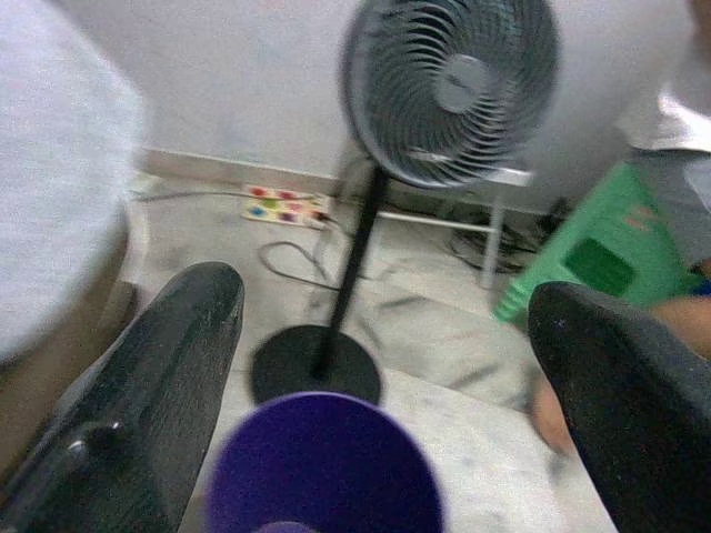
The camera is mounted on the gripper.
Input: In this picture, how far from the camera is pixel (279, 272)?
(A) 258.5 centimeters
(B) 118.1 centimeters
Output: B
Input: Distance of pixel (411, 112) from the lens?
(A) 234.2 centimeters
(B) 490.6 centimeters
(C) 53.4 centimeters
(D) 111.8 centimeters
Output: C
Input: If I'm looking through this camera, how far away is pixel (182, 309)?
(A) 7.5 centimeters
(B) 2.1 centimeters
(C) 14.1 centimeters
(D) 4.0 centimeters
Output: A
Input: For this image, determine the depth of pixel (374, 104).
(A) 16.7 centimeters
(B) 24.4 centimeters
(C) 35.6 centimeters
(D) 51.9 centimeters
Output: D
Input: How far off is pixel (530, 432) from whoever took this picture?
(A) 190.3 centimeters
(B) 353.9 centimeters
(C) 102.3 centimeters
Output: C
